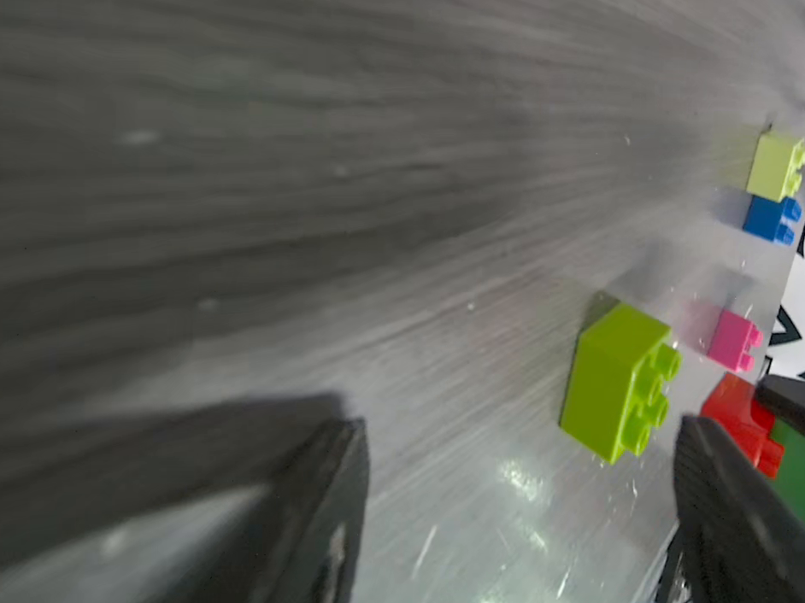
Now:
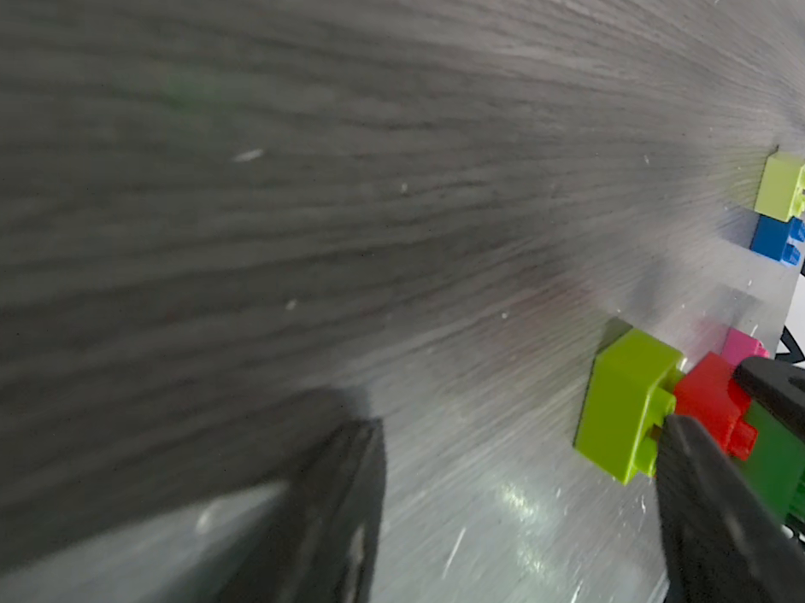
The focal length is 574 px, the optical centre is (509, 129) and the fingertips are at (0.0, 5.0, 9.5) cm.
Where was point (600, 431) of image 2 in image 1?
[584, 414]
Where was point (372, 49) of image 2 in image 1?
[295, 18]
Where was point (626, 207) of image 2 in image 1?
[606, 188]
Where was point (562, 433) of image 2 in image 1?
[543, 422]
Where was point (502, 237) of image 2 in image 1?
[463, 223]
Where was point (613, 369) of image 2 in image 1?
[596, 348]
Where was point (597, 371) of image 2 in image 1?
[580, 350]
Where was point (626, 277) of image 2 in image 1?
[610, 261]
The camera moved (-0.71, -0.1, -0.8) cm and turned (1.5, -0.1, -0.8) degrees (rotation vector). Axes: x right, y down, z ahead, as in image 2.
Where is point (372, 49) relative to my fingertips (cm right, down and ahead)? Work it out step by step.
Match in image 1: (295, 18)
Lens distortion: small
Corrected for the turn = (295, 18) rotated by (-1.5, 0.1, 0.8) degrees = (299, 31)
Disparity in x = 299 − 372 = -73 px
Pixels from centre = 299 − 509 = -210 px
Depth = (focal length × move right − pixels from centre × move ahead) ÷ disparity = (574 × (-0.71) − (-210) × (-0.8)) ÷ (-73) = (-407.54 − 168) ÷ (-73) = -575.54 ÷ (-73) = 7.9 cm
Right of the camera = (x − centre x) × depth ÷ focal length = (372 − 509) × 7.9 ÷ 574 = -1.9 cm
Down from the camera = (y − centre y) × depth ÷ focal length = (49 − 129) × 7.9 ÷ 574 = -1.1 cm
Offset = (right, down, depth) − fingertips = (-1.9, -1.1, 7.9) − (0.0, 5.0, 9.5) = (-1.9, -6.1, -1.6) cm
If I closed now, would that point be between the fingertips? no
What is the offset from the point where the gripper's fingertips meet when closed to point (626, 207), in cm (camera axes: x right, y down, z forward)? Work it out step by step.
Match in image 1: (606, 188)
Lens distortion: small
Corrected for the turn = (606, 188) rotated by (-1.5, 0.1, 0.8) degrees = (606, 205)
Disparity in x = 606 − 626 = -20 px
Pixels from centre = 606 − 509 = 97 px
Depth = (focal length × move right − pixels from centre × move ahead) ÷ disparity = (574 × (-0.71) − 97 × (-0.8)) ÷ (-20) = (-407.54 − (-77.6)) ÷ (-20) = -329.94 ÷ (-20) = 16.5 cm
Right of the camera = (x − centre x) × depth ÷ focal length = (626 − 509) × 16.5 ÷ 574 = 3.4 cm
Down from the camera = (y − centre y) × depth ÷ focal length = (207 − 129) × 16.5 ÷ 574 = 2.2 cm
Offset = (right, down, depth) − fingertips = (3.4, 2.2, 16.5) − (0.0, 5.0, 9.5) = (3.4, -2.8, 7.0) cm
If I closed now, would that point be between the fingertips? no
